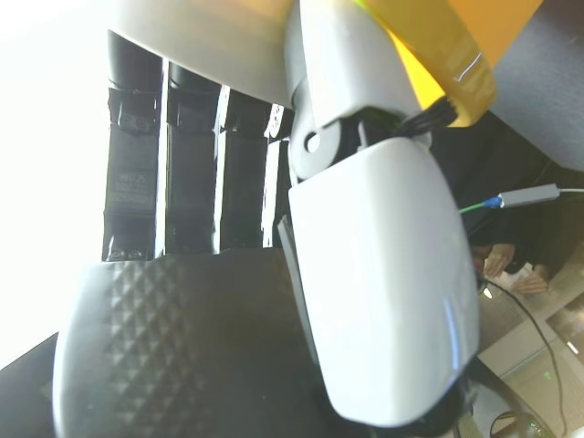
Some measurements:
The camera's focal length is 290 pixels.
Input: I'd like to know which is nearer the camera: the spot at (524, 150) or the spot at (531, 39).
Output: spot at (531, 39)
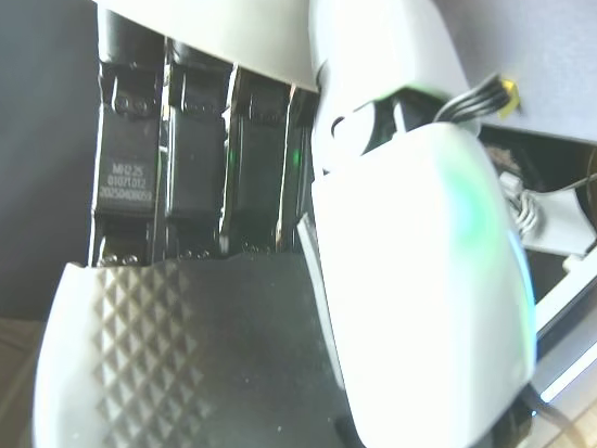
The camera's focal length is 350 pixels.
Input: I'd like to know which is nearer the camera: the spot at (571, 129) or the spot at (562, 234).
Output: spot at (571, 129)
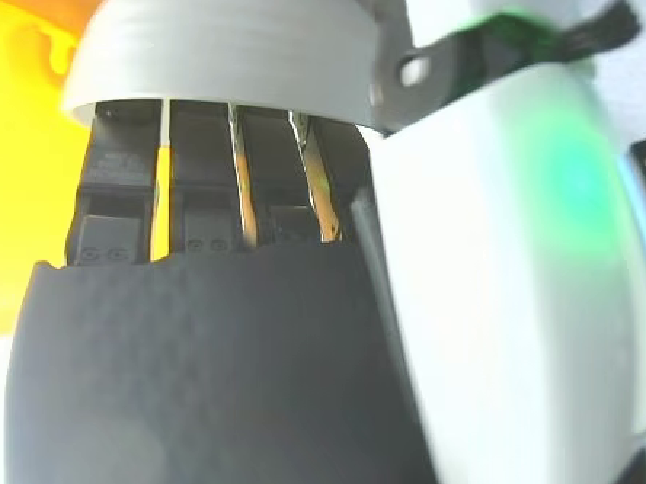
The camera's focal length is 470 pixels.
Input: I'd like to know which is nearer the camera: the spot at (111, 54) or the spot at (45, 54).
Output: spot at (111, 54)
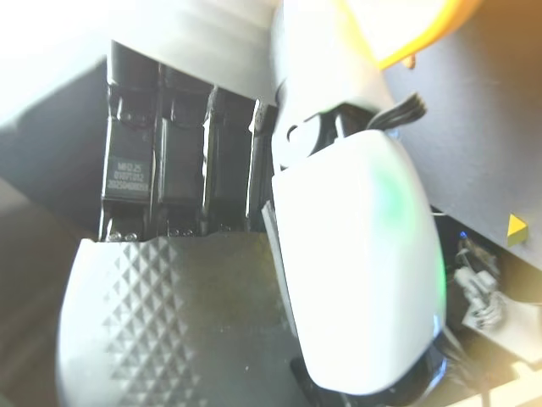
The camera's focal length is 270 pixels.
Input: I'd like to know which is nearer the camera: the spot at (519, 142) or the spot at (516, 343).
Output: spot at (519, 142)
